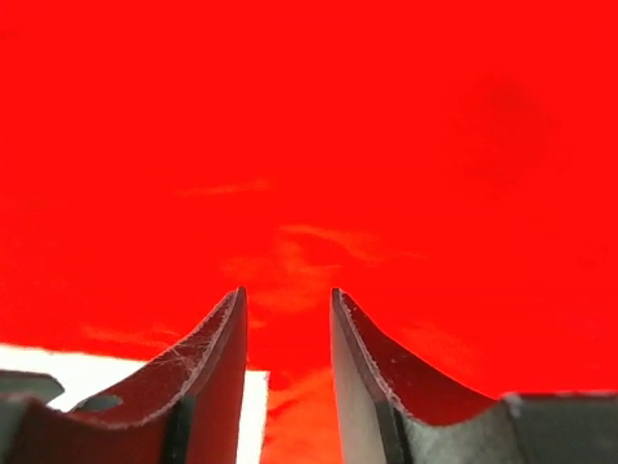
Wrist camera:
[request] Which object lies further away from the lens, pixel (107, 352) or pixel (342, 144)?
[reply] Pixel (107, 352).
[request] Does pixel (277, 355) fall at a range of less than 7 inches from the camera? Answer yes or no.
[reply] No.
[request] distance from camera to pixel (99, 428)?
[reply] 1.6 inches.
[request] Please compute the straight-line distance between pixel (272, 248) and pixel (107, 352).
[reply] 6.3 inches.
